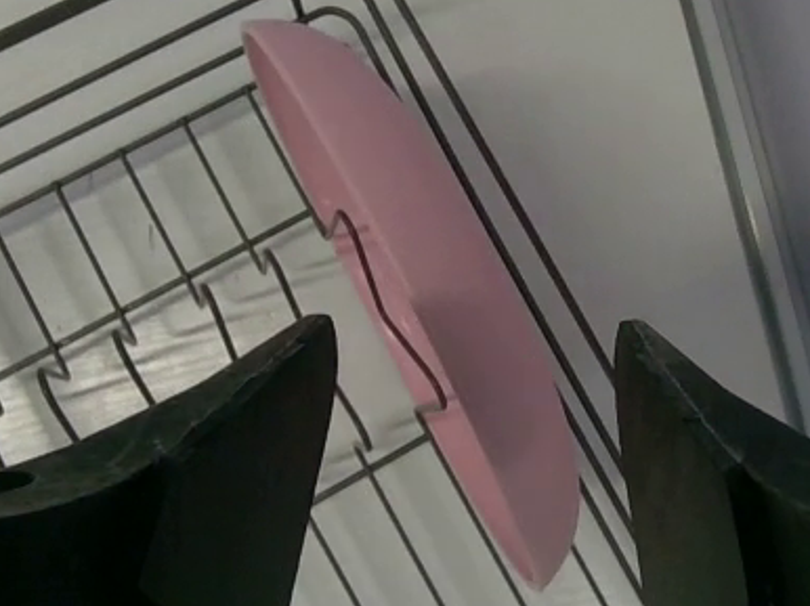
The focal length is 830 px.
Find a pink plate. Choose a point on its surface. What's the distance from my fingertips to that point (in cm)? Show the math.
Where the fingertips would meet: pixel (470, 336), depth ≈ 14.9 cm
Pink plate: pixel (366, 158), depth ≈ 18.2 cm
Ahead = object depth - fingertip depth = 18.2 - 14.9 = 3.3 cm
Right of the fingertips ≈ -2.4 cm
Down from the fingertips ≈ -3.5 cm
Distance = √(ahead² + right² + down²) = √(3.3² + (-2.4)² + (-3.5)²) = 5.4 cm
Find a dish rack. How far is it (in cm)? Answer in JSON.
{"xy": [68, 221], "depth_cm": 36.3}
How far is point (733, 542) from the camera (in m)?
0.071
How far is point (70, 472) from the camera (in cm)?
7.8
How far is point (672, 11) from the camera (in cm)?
39.9
